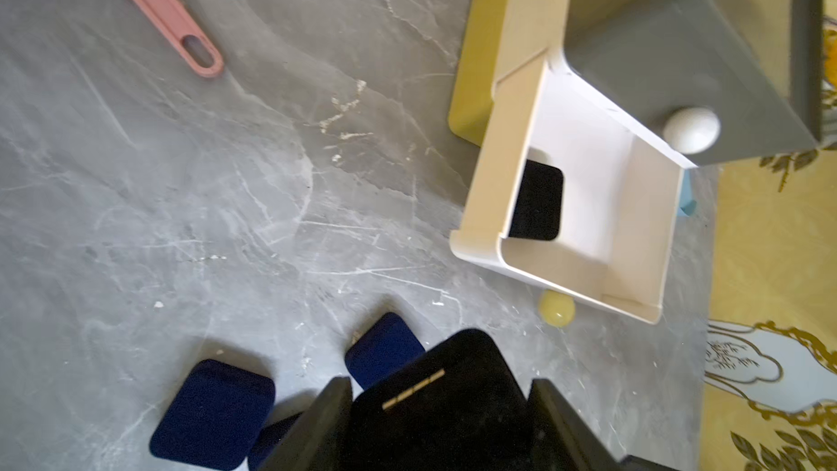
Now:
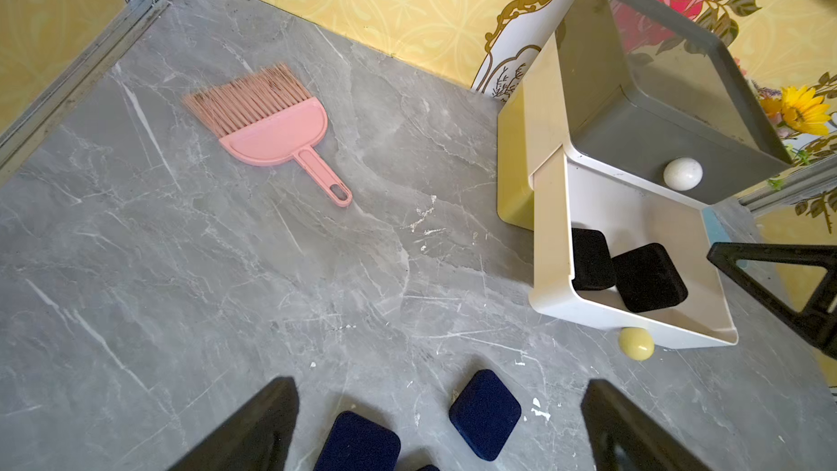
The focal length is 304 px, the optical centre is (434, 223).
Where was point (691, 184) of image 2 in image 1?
[697, 148]
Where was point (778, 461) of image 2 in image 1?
[644, 381]
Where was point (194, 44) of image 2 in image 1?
out of view
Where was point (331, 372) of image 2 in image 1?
[187, 313]
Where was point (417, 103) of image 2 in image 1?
out of view
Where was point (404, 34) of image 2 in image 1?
out of view
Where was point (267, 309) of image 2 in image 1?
[74, 229]
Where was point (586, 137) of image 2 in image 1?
[588, 44]
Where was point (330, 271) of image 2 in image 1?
[185, 179]
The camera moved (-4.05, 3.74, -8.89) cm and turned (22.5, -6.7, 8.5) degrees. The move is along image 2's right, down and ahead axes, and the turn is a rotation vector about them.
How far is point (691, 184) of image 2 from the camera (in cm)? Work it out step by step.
In image 1: (697, 148)
Lens distortion: small
Corrected for the turn = (697, 148) rotated by (-22.5, 6.7, -8.5) degrees = (745, 224)
Disparity in x = 745 - 691 = 54 px
Pixels from centre = 745 - 434 = 311 px
Depth = (focal length * move right - pixels from centre * move ahead) / disparity = (304 * (-4.05) - 311 * (-8.89)) / 54 = (-1231.2 - (-2764.79)) / 54 = 1533.59 / 54 = 28.4 cm
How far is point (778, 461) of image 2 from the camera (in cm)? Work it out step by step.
In image 1: (644, 381)
Lens distortion: small, but non-square pixels can throw off triangulation
Estimated depth ≈ 41.4 cm
